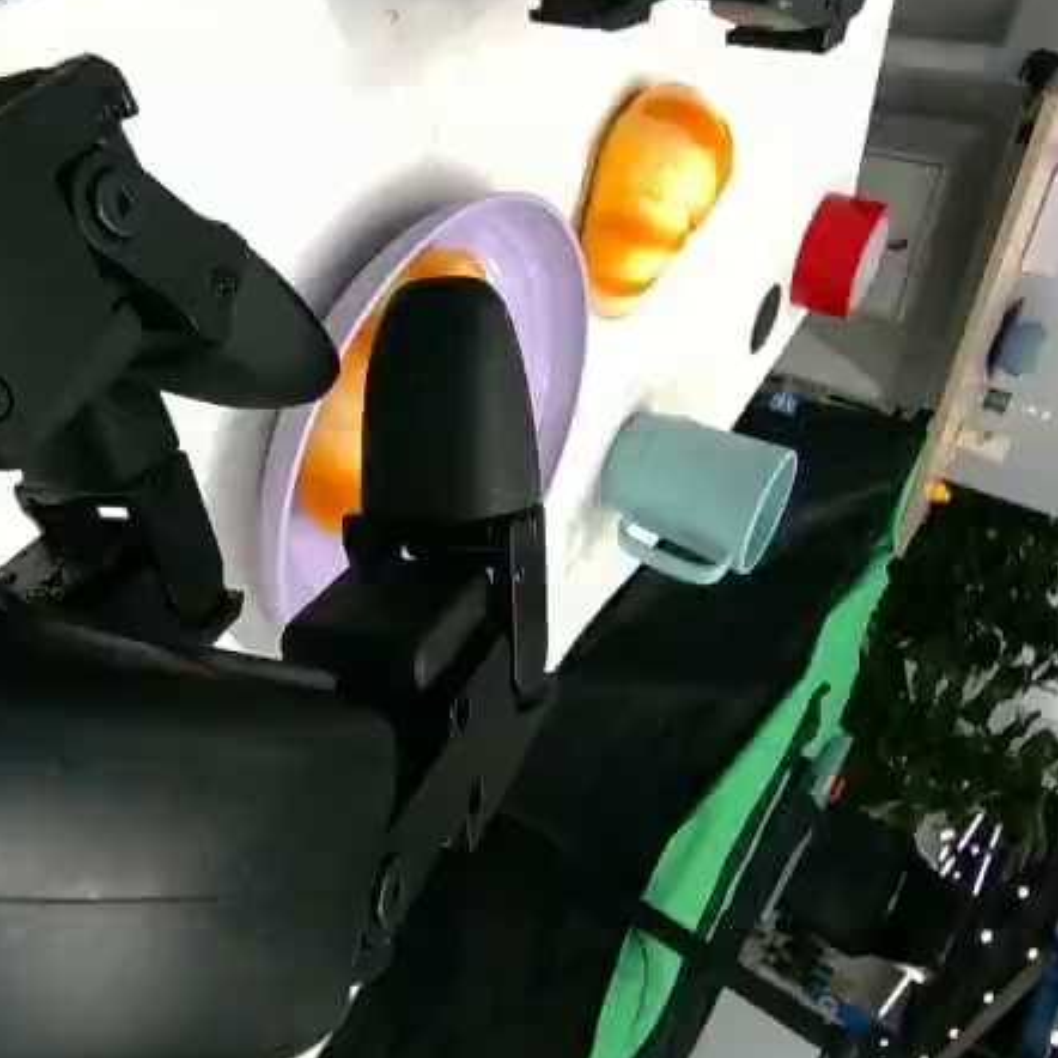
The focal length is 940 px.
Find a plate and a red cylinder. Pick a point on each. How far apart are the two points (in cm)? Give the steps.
Plate: pixel (534, 295), depth: about 39.5 cm
Red cylinder: pixel (843, 250), depth: about 75.7 cm
Gap across the image: about 32.4 cm
Depth gap = 75.7 - 39.5 = 36.2 cm
Total distance = sqrt(gap across the image^2 + depth gap^2) = sqrt(32.4^2 + 36.2^2) = 48.6 cm
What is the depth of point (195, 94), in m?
0.229
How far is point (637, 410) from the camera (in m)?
0.582
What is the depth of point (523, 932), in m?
0.825
